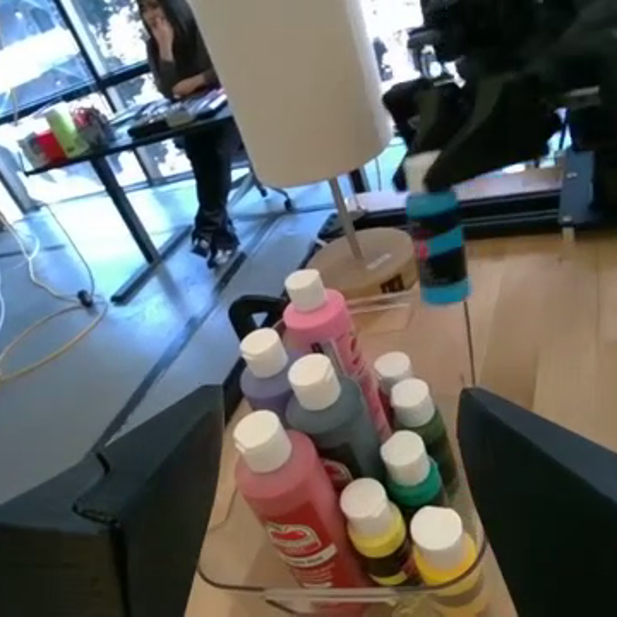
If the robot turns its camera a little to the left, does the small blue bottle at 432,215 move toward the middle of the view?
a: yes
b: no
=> b
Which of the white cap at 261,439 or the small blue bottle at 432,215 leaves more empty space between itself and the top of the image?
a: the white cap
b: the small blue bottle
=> a
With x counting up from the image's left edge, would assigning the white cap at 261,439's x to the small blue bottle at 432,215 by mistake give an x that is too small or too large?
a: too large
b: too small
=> b
